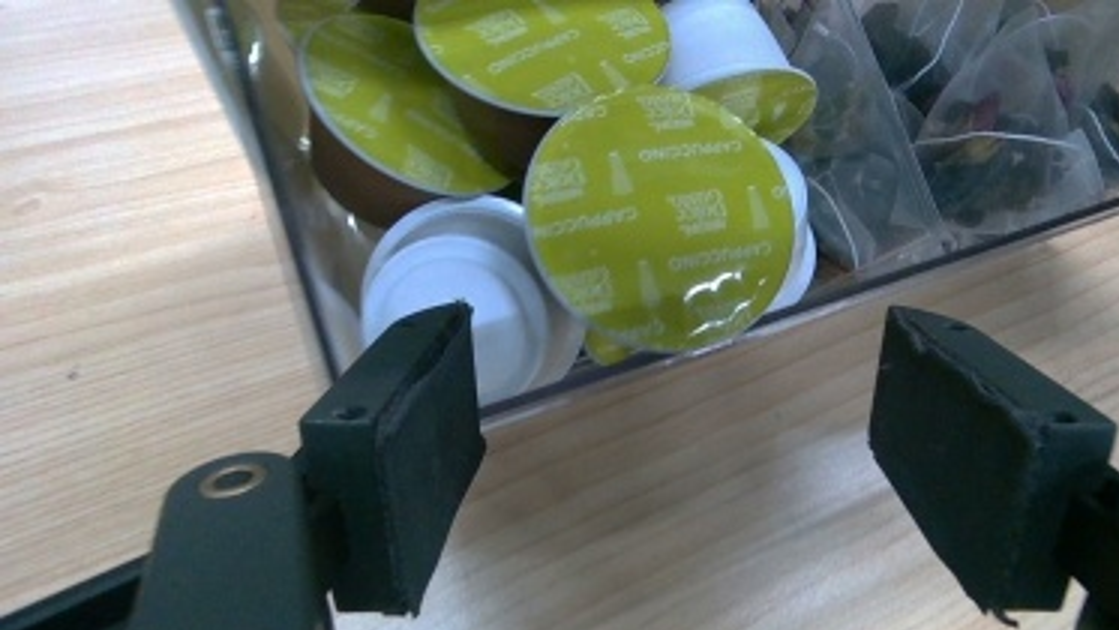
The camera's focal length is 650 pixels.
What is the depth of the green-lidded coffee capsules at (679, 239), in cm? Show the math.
Physical size ≈ 5.1 cm
Opposite edges: (595, 104), (737, 333)
Size in the image = sqrt((737 - 595)^2 + (333 - 104)^2) = 269 px
Depth = focal length * physical size / size in the image = 650 * 5.1 / 269 = 12.3 cm
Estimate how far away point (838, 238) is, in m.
0.175
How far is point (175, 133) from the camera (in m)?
0.269
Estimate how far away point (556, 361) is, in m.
0.129
